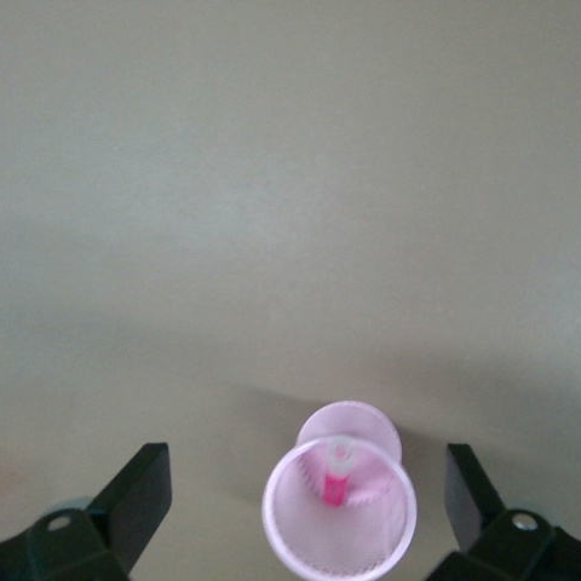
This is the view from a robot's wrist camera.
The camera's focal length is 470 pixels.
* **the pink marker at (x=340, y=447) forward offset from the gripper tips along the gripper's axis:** 10.3 centimetres.
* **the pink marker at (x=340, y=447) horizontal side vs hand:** Right.
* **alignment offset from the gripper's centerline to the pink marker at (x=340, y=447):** Right: 1.2 centimetres; down: 3.4 centimetres.
